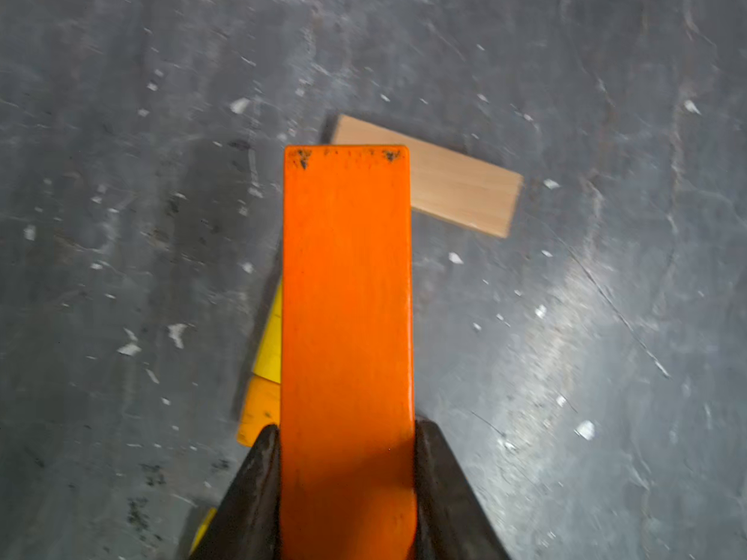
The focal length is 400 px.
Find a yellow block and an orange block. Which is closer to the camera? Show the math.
Yellow block: at (265, 368), depth ≈ 18.1 cm
Orange block: at (346, 375), depth ≈ 7.7 cm
Comparison: 7.7 < 18.1
Closer to the camera: orange block
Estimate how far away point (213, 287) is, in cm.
19.9
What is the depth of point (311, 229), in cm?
8.0
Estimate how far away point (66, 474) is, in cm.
19.4
